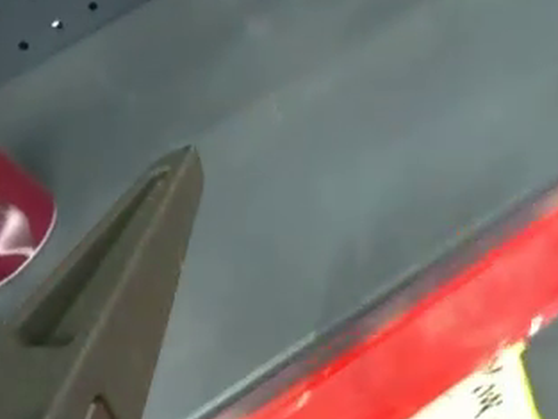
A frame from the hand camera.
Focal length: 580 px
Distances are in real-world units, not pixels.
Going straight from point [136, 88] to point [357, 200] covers 17 centimeters.
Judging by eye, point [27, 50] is 40 centimeters from the camera.
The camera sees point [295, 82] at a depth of 28 centimeters.
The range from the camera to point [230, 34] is 33 centimeters.
